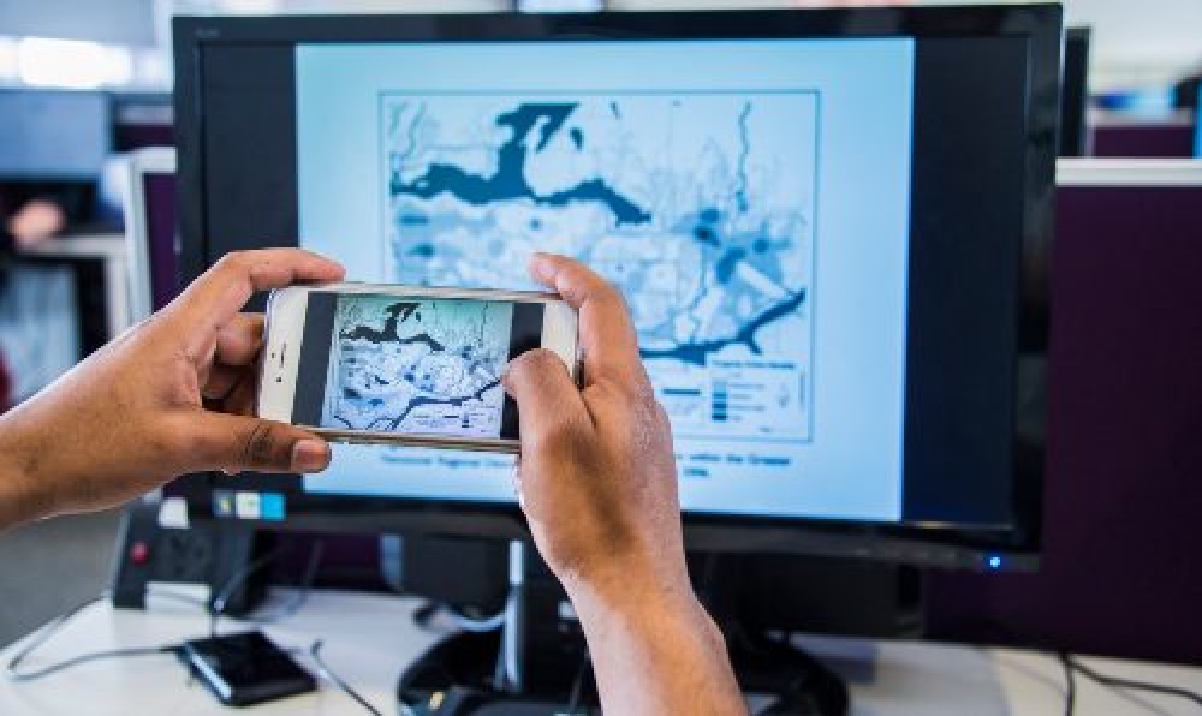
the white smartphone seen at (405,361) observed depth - 83.2 cm
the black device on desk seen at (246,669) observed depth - 96.5 cm
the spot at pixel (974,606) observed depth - 106.1 cm
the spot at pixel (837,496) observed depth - 91.7 cm
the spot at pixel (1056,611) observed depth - 105.0 cm
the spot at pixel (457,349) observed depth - 82.8 cm
